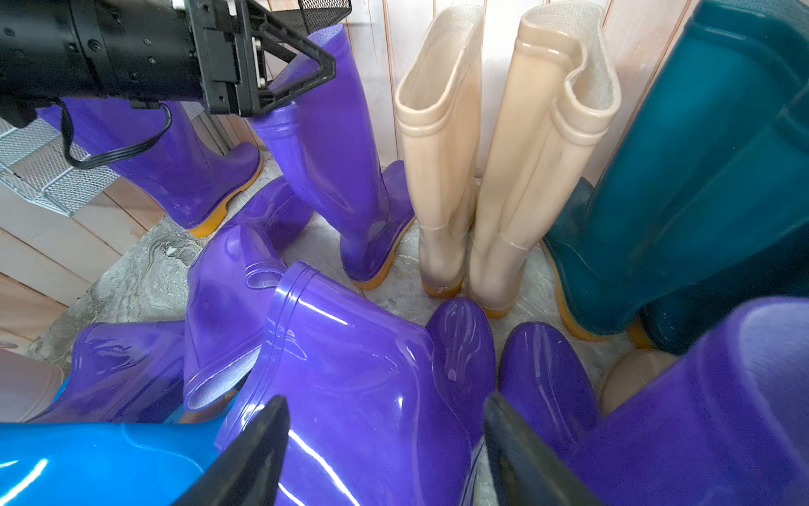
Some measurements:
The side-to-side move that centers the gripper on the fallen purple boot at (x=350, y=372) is 1 inch left.
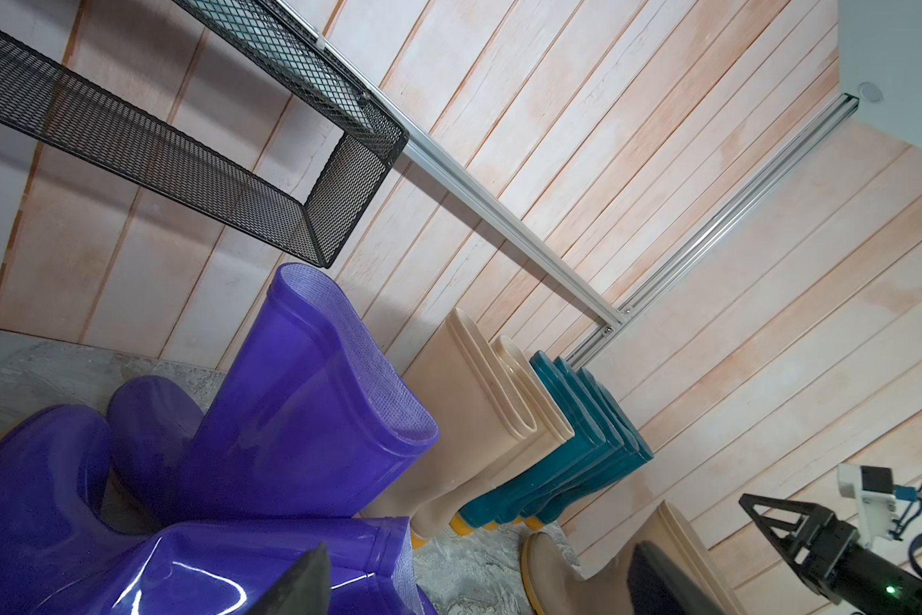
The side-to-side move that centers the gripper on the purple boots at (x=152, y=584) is 7 inches left.
